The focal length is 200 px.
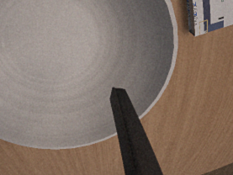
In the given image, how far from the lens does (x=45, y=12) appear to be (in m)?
0.135

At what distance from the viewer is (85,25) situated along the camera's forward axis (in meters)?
0.149

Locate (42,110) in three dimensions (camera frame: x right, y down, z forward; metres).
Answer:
(-0.068, 0.022, 0.178)

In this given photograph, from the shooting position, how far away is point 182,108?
0.801 ft

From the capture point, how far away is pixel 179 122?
0.261 m

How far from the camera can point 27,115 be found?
6.77 inches

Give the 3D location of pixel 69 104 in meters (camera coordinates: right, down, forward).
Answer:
(-0.043, 0.016, 0.183)

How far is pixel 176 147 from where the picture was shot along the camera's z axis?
0.305 m

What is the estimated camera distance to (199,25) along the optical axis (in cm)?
16.1

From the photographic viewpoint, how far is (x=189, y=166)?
370 mm

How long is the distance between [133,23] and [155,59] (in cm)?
3.0

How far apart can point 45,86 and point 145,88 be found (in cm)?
8.9
